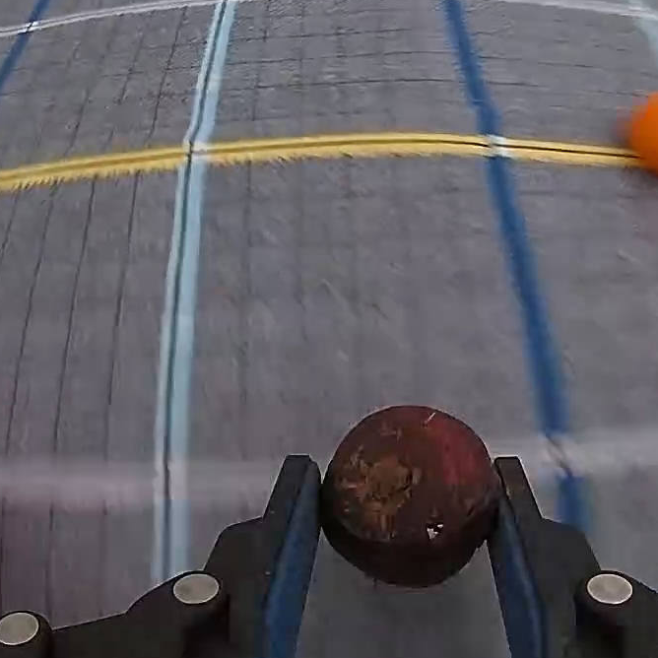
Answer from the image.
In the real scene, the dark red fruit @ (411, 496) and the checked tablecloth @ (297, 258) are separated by 9.2 centimeters, point to point.
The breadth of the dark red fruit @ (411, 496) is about 3.3 centimeters.
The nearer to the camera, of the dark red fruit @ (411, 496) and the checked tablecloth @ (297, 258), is the dark red fruit.
